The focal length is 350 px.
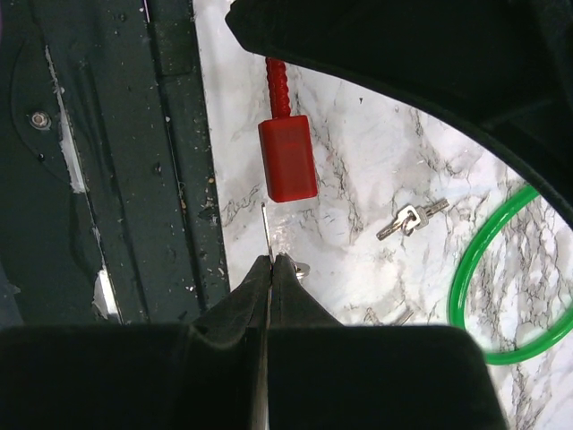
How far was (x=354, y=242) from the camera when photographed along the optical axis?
30.6 centimetres

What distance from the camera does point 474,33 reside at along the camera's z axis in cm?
8.1

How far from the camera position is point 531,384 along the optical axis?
42.0 cm

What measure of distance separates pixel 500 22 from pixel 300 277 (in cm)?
24.5

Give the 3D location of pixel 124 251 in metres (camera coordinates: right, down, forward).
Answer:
(-0.122, 0.025, 0.258)

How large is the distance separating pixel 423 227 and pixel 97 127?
0.899 feet

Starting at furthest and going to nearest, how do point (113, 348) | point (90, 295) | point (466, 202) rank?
1. point (466, 202)
2. point (90, 295)
3. point (113, 348)

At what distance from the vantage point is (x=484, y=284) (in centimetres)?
35.8

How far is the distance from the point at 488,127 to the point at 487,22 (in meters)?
0.02

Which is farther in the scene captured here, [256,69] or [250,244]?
[250,244]

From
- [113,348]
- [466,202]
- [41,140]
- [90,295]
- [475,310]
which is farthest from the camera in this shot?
[475,310]

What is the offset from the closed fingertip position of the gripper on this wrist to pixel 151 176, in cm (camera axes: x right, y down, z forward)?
(-9.2, -4.9, 10.2)

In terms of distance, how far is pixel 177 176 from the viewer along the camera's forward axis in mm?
257

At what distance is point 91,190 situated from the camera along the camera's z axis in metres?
0.24

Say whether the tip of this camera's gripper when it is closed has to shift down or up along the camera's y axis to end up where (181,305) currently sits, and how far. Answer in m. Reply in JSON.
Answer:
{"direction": "down", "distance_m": 0.051}

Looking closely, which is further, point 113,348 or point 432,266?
point 432,266

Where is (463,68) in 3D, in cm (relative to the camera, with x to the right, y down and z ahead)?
(4.3, -3.6, 8.6)

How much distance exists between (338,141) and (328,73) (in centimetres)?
17.6

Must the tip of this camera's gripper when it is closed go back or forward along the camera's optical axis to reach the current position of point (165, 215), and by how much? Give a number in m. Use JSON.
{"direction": "forward", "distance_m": 0.112}

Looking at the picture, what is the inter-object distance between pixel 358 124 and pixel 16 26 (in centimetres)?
23.1

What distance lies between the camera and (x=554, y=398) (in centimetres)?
43.9

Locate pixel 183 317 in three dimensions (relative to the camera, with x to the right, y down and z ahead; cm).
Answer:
(-8.5, 8.2, 28.5)

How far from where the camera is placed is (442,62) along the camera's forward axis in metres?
0.09

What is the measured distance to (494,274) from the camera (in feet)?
1.17

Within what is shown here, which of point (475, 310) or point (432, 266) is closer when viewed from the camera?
point (432, 266)

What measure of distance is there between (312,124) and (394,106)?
71 millimetres

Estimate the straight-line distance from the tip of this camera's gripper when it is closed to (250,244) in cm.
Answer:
13.5
